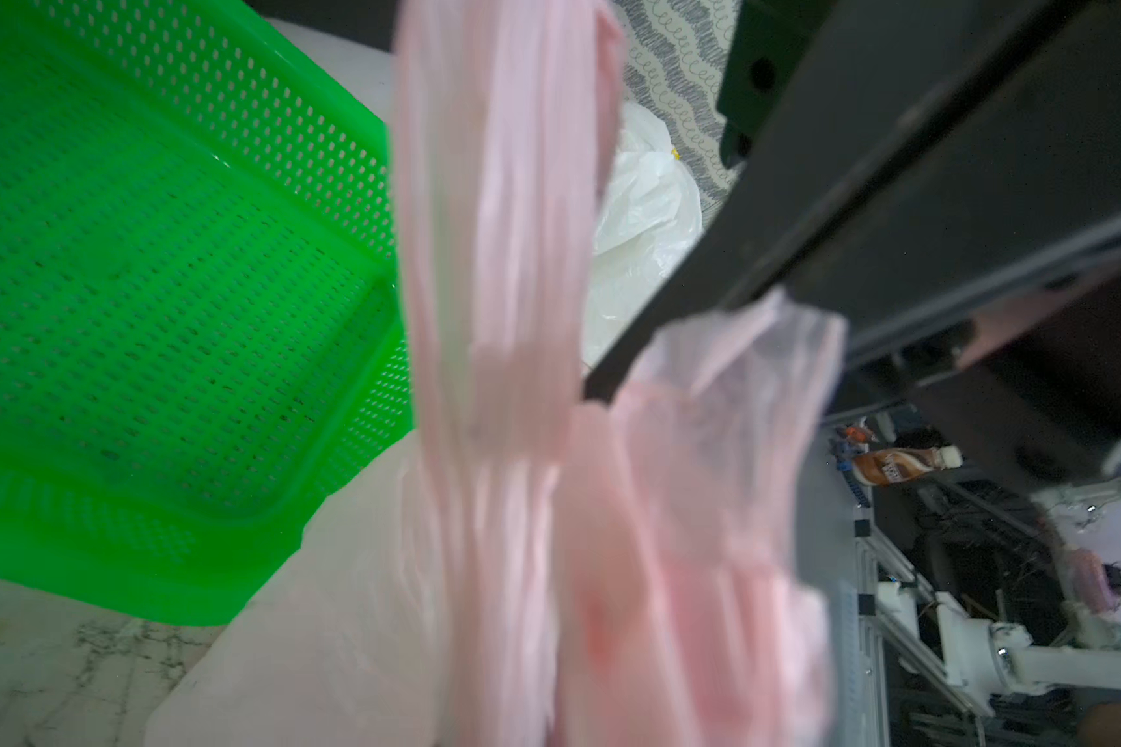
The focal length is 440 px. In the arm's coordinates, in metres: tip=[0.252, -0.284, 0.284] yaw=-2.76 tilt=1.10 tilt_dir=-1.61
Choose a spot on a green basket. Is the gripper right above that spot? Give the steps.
Green basket: pixel (197, 363)
Going straight down, the gripper lands at: (333, 590)
Error right in the image ≈ -0.106 m
Error up in the image ≈ 0.116 m
Image right, in the arm's axes = (cos(yaw), sin(yaw)) = (cos(-2.76), sin(-2.76)) = (-0.928, -0.372)
Image up, in the arm's axes = (-sin(yaw), cos(yaw)) = (0.372, -0.928)
Move = error right * image right + error up * image up = -0.106 * (-0.928, -0.372) + 0.116 * (0.372, -0.928) = (0.142, -0.068) m
Goal = tip + move = (0.252, -0.284) + (0.142, -0.068) = (0.394, -0.352) m
Distance to move = sqrt(0.142^2 + (-0.068)^2) = 0.157 m
Lined up (within 0.02 m)? 0.157 >= 0.02, so no
